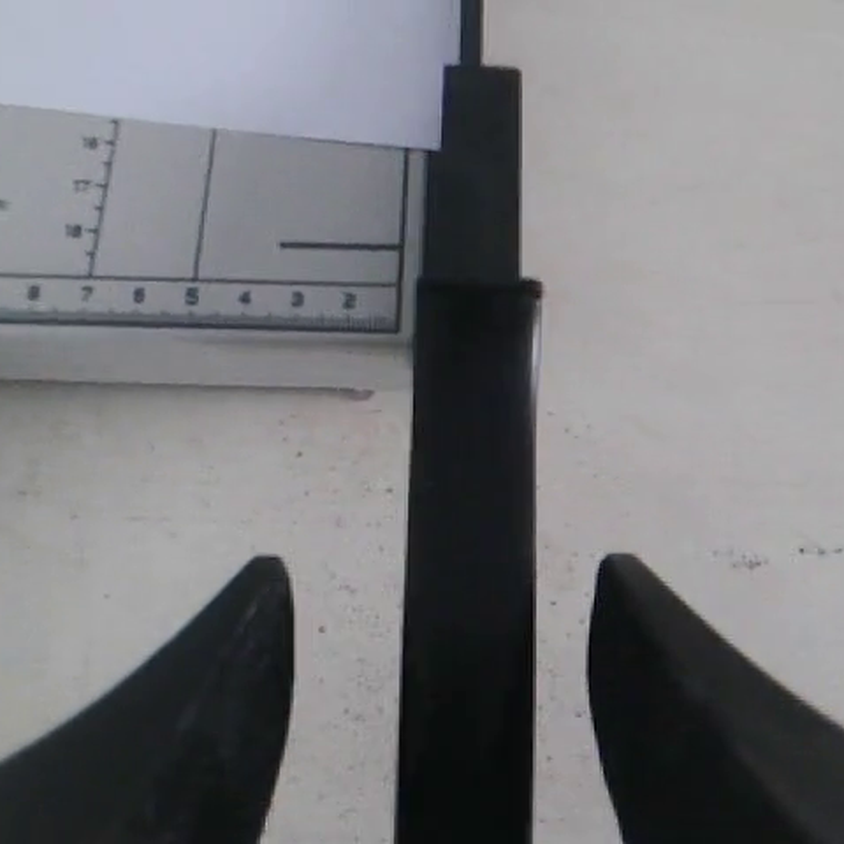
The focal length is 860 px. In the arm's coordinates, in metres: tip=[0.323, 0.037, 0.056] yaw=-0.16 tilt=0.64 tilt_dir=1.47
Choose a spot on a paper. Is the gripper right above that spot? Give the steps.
Paper: at (305, 69)
Going straight down, the gripper lands at: (444, 616)
Offset right in the picture ≈ -0.031 m
Offset up in the picture ≈ 0.113 m
Picture right, in the arm's axes = (cos(yaw), sin(yaw)) = (cos(-0.16), sin(-0.16)) = (0.987, -0.159)
Picture up, in the arm's axes = (-sin(yaw), cos(yaw)) = (0.159, 0.987)
Move = offset right * picture right + offset up * picture up = -0.031 * (0.987, -0.159) + 0.113 * (0.159, 0.987) = (-0.013, 0.116) m
Goal = tip + move = (0.323, 0.037) + (-0.013, 0.116) = (0.310, 0.153) m
Distance to move = sqrt((-0.013)^2 + 0.116^2) = 0.117 m
Lined up (within 0.02 m)? 0.117 >= 0.02, so no
